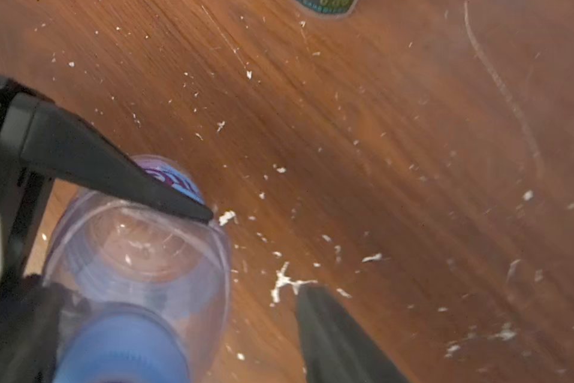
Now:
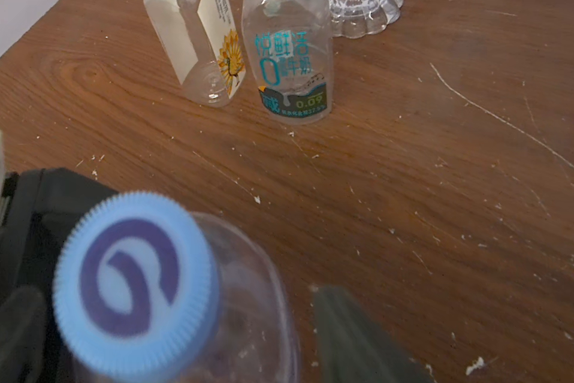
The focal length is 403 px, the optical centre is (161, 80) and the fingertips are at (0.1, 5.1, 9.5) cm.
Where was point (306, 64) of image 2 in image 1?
out of view
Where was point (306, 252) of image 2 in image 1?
[275, 133]
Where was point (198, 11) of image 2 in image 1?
out of view
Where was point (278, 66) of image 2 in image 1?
out of view
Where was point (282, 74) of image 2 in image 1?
out of view
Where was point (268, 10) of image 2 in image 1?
out of view
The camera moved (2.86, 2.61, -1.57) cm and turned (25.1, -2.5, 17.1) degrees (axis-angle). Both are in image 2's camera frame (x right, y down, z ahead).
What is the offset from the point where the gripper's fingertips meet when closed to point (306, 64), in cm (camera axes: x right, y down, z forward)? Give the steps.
In image 1: out of view, so can't triangulate
Depth by eye ~ 32.2 cm
Right of the camera = (x - centre x) * depth / focal length = (306 - 161) * 32.2 / 403 = 11.6 cm
Down from the camera = (y - centre y) * depth / focal length = (64 - 80) * 32.2 / 403 = -1.3 cm
From the fingertips = (right, down, depth) - fingertips = (11.6, -1.3, 32.2) - (0.1, 5.1, 9.5) = (11.5, -6.4, 22.7) cm
Would closing now pinch that exact spot? no
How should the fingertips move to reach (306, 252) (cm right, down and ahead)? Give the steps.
In image 1: (275, 133)
Lens distortion: small
Without the rotation = (275, 133) rotated by (-25.1, 2.5, -17.1) degrees = (355, 288)
Disparity in x = 355 - 306 = 49 px
Pixels from centre = 355 - 161 = 194 px
Depth = (focal length * move right - pixels from centre * move ahead) / disparity = (403 * 2.86 - 194 * (-1.57)) / 49 = (1152.58 - (-304.58)) / 49 = 1457.16 / 49 = 29.7 cm
Right of the camera ~ 10.7 cm
Down from the camera ~ 11.9 cm
From the fingertips = (right, down, depth) - fingertips = (10.7, 11.9, 29.7) - (0.1, 5.1, 9.5) = (10.6, 6.8, 20.2) cm
Would closing now pinch that exact spot? no
